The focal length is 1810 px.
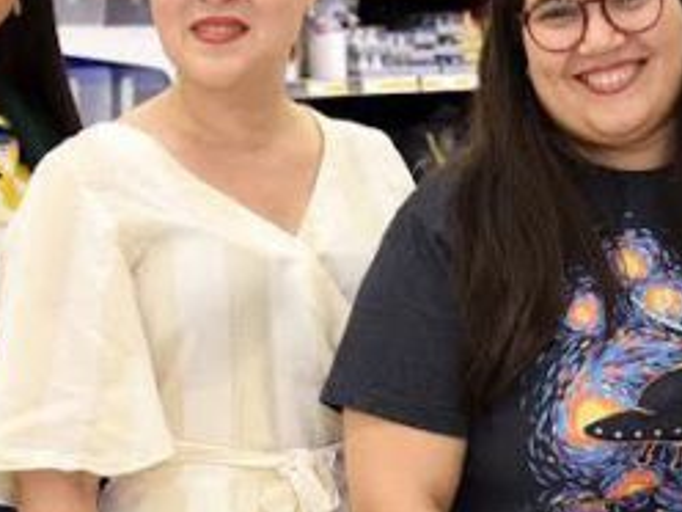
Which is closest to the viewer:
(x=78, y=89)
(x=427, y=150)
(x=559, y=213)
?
(x=559, y=213)

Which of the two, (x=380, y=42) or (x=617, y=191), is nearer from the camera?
(x=617, y=191)

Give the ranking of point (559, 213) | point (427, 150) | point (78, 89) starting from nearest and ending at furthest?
1. point (559, 213)
2. point (78, 89)
3. point (427, 150)

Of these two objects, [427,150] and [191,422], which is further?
[427,150]

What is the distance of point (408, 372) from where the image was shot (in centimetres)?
199

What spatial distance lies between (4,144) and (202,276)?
0.55 meters

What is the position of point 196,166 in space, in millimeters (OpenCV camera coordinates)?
(-172, -107, 2179)

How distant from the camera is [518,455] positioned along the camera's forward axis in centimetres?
199

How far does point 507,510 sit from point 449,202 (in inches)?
13.8

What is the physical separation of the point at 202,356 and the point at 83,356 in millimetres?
138

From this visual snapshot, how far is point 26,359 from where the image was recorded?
2.10 m

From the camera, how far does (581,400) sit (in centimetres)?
197

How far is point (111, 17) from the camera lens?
4351mm

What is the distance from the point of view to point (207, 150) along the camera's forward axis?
2203 millimetres

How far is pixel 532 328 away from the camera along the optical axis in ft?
6.46

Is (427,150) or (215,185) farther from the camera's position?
(427,150)

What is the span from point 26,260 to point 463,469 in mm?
555

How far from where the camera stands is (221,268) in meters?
2.12

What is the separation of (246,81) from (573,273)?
1.56ft

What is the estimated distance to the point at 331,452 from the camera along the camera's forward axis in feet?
7.15

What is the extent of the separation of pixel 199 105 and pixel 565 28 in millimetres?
472

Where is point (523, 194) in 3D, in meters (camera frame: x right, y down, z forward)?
(0.20, -0.07, 2.02)

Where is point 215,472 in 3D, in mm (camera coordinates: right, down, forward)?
(-145, 252, 2135)
